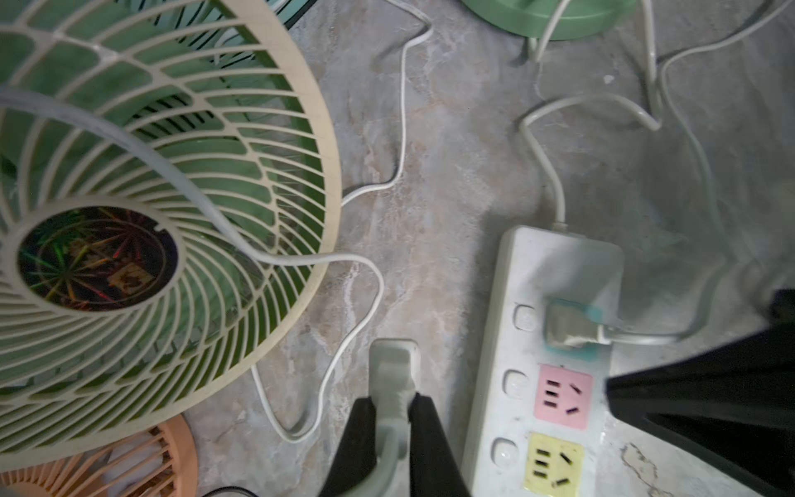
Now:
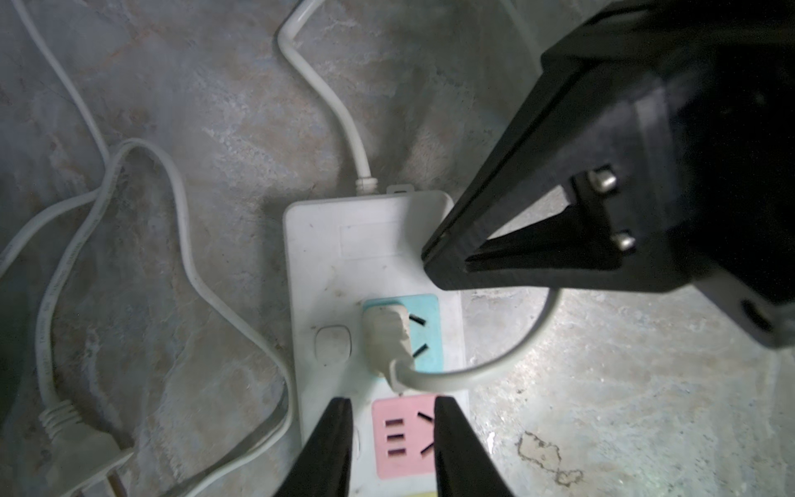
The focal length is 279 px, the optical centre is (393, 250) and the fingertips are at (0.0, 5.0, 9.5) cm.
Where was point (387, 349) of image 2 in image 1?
[566, 333]
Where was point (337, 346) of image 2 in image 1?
[529, 319]
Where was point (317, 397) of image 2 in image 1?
[507, 347]
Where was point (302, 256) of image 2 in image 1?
[520, 257]
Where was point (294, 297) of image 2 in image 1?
[507, 280]
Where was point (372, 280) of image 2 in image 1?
[558, 285]
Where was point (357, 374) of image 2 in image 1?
[537, 342]
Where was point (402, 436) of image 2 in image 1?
[556, 395]
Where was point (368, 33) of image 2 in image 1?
[574, 134]
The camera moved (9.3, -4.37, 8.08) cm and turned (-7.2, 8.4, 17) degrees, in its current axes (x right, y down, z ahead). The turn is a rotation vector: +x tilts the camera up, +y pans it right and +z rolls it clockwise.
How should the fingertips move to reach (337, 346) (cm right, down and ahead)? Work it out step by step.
Same point in image 1: (529, 319)
Lens distortion: small
Corrected for the turn = (529, 319) rotated by (7.2, -8.4, -17) degrees = (488, 247)
Disparity in x = 488 - 337 = 151 px
Pixels from centre = 488 - 393 = 95 px
Depth = (focal length * move right - pixels from centre * move ahead) / disparity = (279 * 9.3 - 95 * 8.08) / 151 = (2594.7 - 767.6) / 151 = 1827.1 / 151 = 12.1 cm
Right of the camera: about -2.4 cm
Down from the camera: about 3.9 cm
From the fingertips = (right, down, depth) - fingertips = (-2.4, 3.9, 12.1) - (0.0, 5.0, 9.5) = (-2.4, -1.1, 2.6) cm
Between the fingers? no
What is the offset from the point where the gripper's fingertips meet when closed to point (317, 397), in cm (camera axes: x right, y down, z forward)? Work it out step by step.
Same point in image 1: (507, 347)
Lens distortion: small
Corrected for the turn = (507, 347) rotated by (7.2, -8.4, -17) degrees = (476, 277)
Disparity in x = 476 - 317 = 159 px
Pixels from centre = 476 - 393 = 83 px
Depth = (focal length * move right - pixels from centre * move ahead) / disparity = (279 * 9.3 - 83 * 8.08) / 159 = (2594.7 - 670.64) / 159 = 1924.06 / 159 = 12.1 cm
Right of the camera: about -3.3 cm
Down from the camera: about 6.0 cm
From the fingertips = (right, down, depth) - fingertips = (-3.3, 6.0, 12.1) - (0.0, 5.0, 9.5) = (-3.3, 1.0, 2.6) cm
Between the fingers? no
